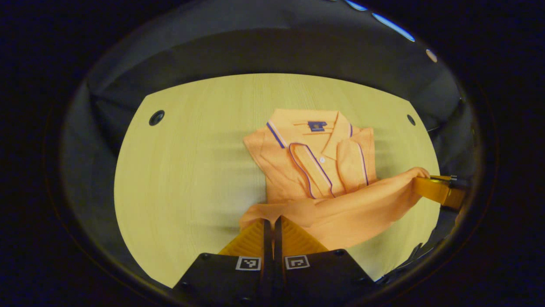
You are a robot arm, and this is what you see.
Report the depth value at the pale wooden table at x=183, y=172. About 10.5 in
Measure the straight-line distance from the orange polo shirt at x=316, y=167 to the pale wooden table at x=183, y=172. About 11.2 in
Judging from the image, how far is the point at x=338, y=148 from the point at x=281, y=252? About 10.1 in
How far does the camera sit from the orange polo shirt at x=316, y=167? About 10.1 in
Say how far the point at x=237, y=89 is from the point at x=306, y=121. About 9.3 in
how far between the point at x=239, y=180 and the point at x=258, y=129 About 5.2 in
Which of the point at x=239, y=180 and the point at x=281, y=252 is at the front, depth-wise? The point at x=281, y=252
From the camera's point of view, how much farther is the point at x=306, y=121 than the point at x=338, y=148? About 1.8 in
